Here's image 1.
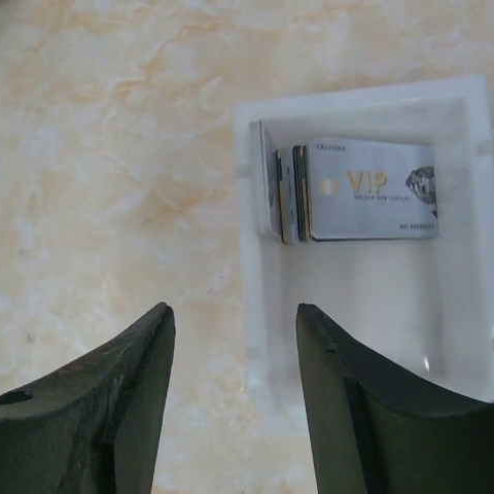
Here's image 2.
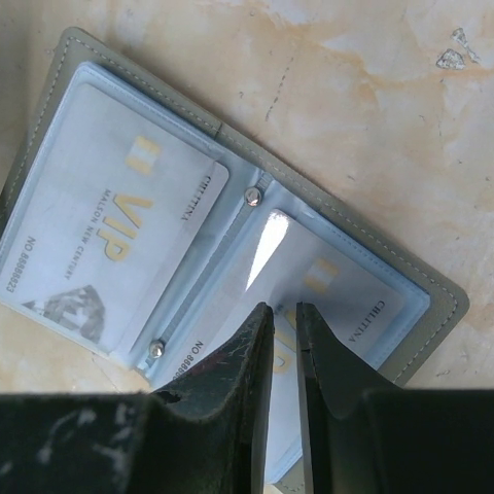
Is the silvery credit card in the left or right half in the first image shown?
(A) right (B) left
(A) right
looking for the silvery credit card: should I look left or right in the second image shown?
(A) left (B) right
(A) left
